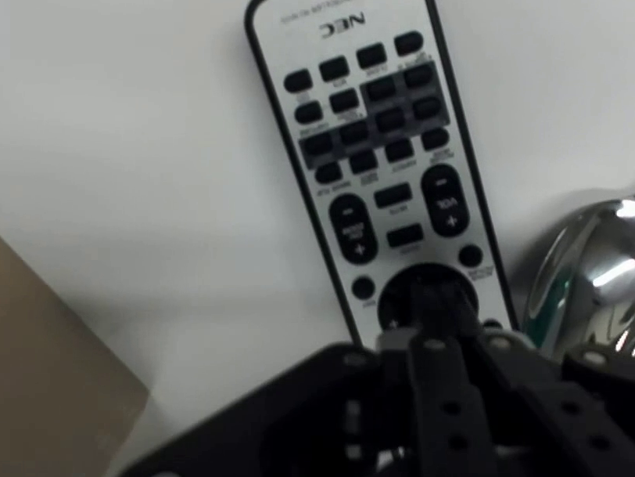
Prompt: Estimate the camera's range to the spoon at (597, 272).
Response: I'd estimate 176 mm.

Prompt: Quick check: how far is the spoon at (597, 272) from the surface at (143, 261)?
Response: Straight line: 147 mm.

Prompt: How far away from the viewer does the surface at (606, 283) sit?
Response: 176 mm or so.

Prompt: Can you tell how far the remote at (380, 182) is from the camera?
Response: Its depth is about 167 mm.

